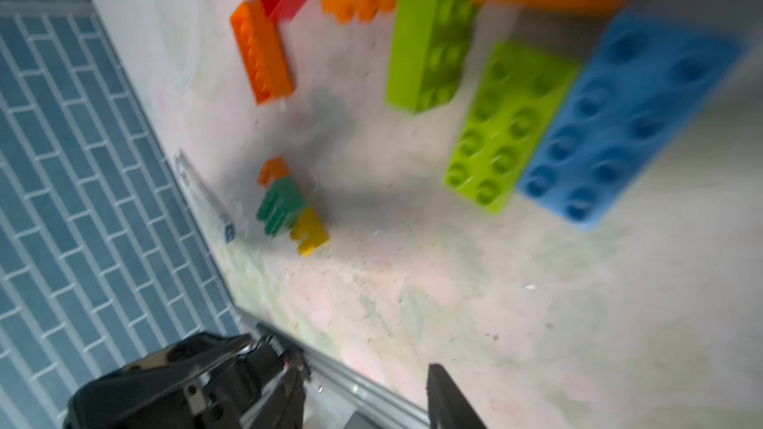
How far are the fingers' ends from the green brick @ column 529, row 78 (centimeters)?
~11.7 cm.

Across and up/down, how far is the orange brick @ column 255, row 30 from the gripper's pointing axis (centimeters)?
Left by 7.9 cm, then up by 10.5 cm.

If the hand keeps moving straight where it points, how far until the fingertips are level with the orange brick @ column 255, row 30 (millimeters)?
~187 mm.

